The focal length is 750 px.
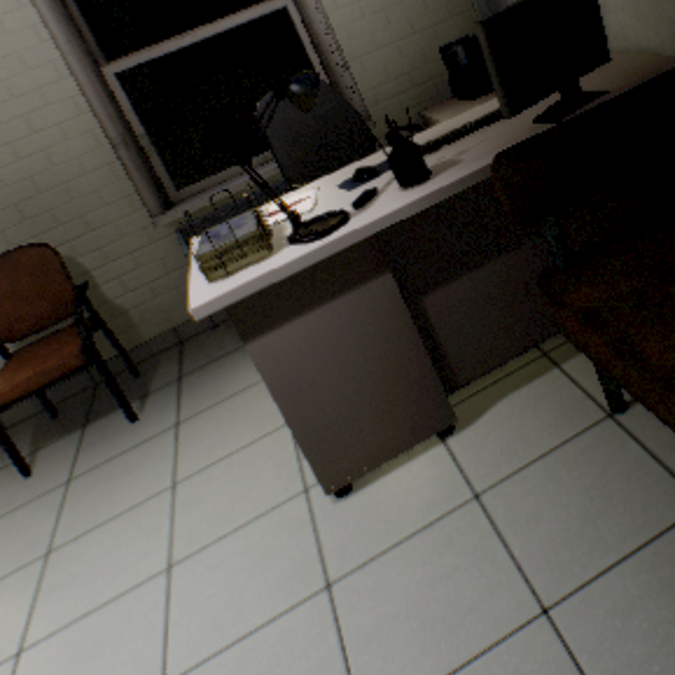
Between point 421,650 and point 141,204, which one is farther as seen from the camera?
point 141,204

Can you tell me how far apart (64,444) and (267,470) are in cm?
151

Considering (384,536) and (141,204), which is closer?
(384,536)

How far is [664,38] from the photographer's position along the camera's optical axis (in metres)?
2.49

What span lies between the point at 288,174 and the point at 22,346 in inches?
75.5

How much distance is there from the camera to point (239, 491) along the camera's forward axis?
3111mm

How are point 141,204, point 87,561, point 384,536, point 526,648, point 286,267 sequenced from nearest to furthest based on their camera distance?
point 526,648, point 286,267, point 384,536, point 87,561, point 141,204

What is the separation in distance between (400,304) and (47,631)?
1.59 m

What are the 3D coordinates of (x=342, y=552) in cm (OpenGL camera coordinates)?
(5, -63, -255)

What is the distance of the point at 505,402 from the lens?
276cm

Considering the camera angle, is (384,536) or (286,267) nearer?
(286,267)

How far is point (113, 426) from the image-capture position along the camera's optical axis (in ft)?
13.6

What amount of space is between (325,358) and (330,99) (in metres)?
1.72

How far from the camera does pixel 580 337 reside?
2.03 m

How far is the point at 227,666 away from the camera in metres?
2.40

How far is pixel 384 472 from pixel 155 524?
952mm

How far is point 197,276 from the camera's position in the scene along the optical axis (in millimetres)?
2588

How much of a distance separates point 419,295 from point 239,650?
3.70ft

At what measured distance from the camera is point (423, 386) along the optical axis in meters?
2.64

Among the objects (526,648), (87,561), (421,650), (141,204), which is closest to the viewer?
(526,648)

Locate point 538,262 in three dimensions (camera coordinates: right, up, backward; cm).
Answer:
(72, 27, -258)

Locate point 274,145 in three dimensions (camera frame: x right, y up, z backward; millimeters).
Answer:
(-289, 934, -3598)

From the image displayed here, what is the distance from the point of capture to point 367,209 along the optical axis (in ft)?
8.01
